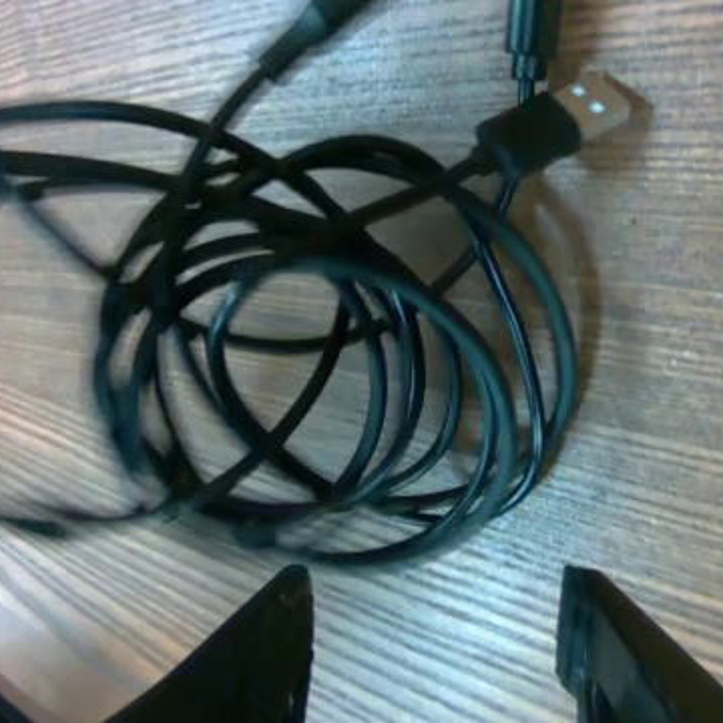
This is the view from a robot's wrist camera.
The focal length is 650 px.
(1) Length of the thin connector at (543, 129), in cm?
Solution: Maybe 3 centimetres.
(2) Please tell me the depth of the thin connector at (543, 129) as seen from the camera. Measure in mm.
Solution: 131 millimetres or so.
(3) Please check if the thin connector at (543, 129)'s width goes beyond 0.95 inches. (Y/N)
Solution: N.
